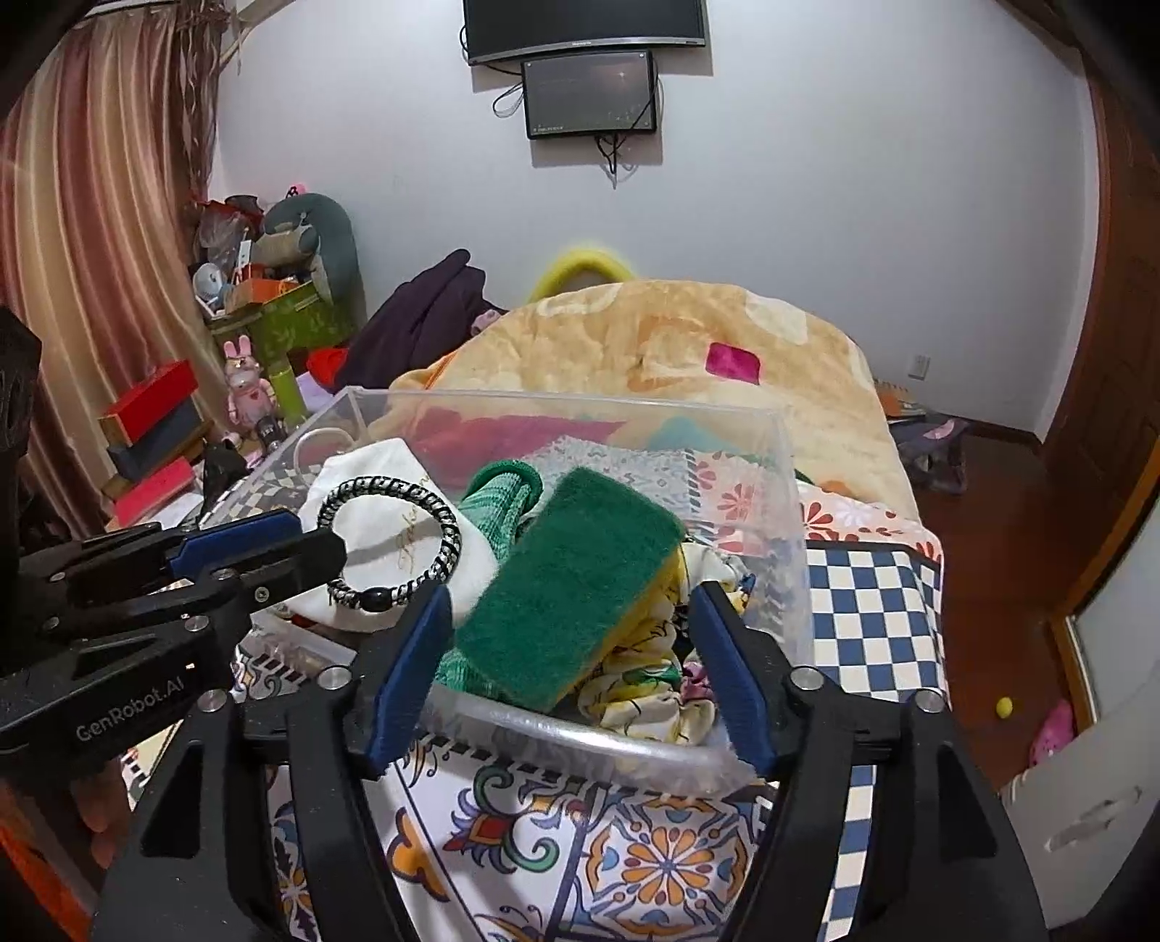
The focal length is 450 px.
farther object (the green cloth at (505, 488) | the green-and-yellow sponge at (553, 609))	The green cloth
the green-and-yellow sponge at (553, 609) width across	3 cm
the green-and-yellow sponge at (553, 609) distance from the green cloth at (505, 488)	10 cm
